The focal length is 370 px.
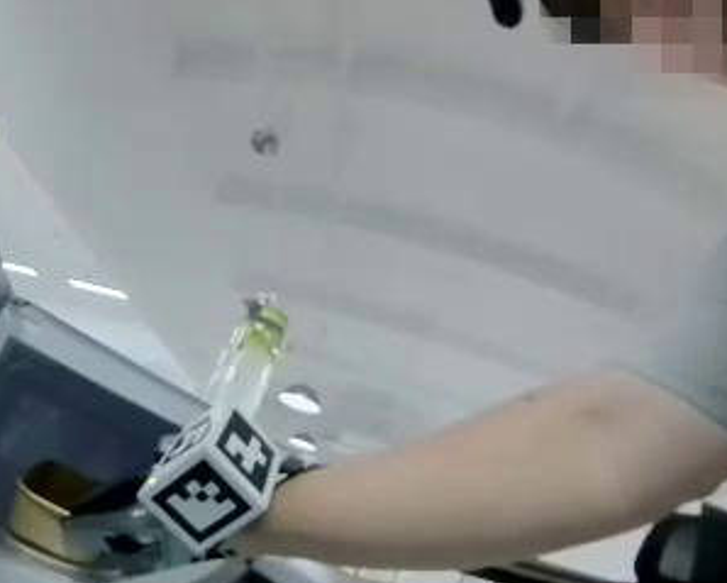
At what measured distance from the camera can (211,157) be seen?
3530mm

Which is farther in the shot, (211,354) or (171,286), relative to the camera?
(211,354)

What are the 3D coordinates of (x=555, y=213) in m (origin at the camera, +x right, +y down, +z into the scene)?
(1.753, -0.739, 3.494)

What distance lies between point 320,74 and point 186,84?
1.18 m

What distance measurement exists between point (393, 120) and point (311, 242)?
1.73 m

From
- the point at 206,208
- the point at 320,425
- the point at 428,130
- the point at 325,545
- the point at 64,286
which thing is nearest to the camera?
the point at 325,545

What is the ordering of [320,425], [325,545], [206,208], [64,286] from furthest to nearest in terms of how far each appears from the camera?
[320,425] → [64,286] → [206,208] → [325,545]

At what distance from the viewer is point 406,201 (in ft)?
12.25

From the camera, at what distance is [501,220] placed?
12.139 ft

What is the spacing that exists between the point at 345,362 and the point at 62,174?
16.094 ft

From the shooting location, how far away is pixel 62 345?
233 millimetres

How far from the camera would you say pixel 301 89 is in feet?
9.63

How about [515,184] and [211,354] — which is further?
[211,354]

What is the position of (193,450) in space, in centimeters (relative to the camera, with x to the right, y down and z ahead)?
(-10.2, 9.8, 19.6)

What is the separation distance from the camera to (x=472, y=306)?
15.540 feet

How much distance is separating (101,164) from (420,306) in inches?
152.06

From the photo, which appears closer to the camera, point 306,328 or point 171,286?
point 171,286

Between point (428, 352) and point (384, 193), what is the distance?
2684mm

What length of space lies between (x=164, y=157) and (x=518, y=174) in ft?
10.04

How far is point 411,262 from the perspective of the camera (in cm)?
437.5

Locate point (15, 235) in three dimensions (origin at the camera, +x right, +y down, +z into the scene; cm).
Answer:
(-515.7, -121.3, 409.4)

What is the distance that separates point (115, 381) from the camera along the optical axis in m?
0.26

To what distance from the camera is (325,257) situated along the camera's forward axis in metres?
4.50
